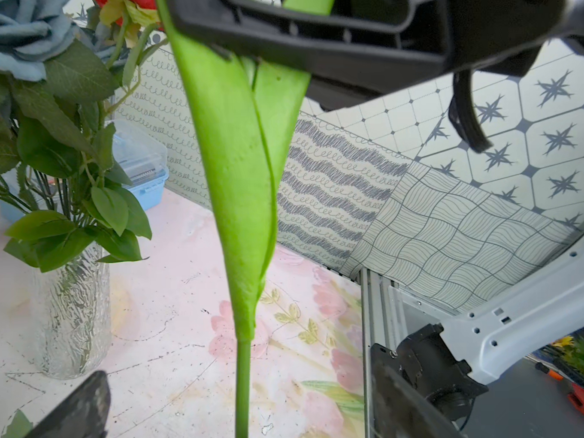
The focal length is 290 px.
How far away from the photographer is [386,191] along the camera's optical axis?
0.647m

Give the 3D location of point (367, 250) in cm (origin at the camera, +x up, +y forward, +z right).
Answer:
(-7.0, 72.2, 16.8)

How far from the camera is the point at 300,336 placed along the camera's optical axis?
0.502 m

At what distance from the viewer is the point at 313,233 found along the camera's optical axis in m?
0.727

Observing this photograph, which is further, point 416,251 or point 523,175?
point 416,251

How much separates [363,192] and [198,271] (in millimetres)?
379

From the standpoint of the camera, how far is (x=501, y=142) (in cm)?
57.3

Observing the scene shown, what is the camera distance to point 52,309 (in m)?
0.250

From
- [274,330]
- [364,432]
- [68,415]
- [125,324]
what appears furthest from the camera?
[274,330]

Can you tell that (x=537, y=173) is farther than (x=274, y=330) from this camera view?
Yes

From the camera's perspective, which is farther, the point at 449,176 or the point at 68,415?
the point at 449,176

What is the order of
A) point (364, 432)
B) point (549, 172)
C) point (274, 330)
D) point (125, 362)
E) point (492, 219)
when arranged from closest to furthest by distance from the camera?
point (125, 362), point (364, 432), point (274, 330), point (549, 172), point (492, 219)

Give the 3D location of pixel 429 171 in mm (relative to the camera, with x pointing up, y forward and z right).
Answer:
(86, 615, 256)

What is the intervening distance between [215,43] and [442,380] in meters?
0.411

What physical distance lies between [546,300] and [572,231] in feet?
1.253

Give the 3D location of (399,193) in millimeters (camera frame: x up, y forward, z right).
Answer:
(49, 644, 212)

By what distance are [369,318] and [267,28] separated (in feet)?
1.976

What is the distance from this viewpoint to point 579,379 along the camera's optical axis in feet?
2.278

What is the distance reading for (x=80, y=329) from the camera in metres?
0.271

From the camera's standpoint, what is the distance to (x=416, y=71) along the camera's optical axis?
0.290 feet

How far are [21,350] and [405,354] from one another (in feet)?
1.571

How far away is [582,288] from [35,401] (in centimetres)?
56.8

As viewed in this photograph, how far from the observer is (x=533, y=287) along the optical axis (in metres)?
0.354
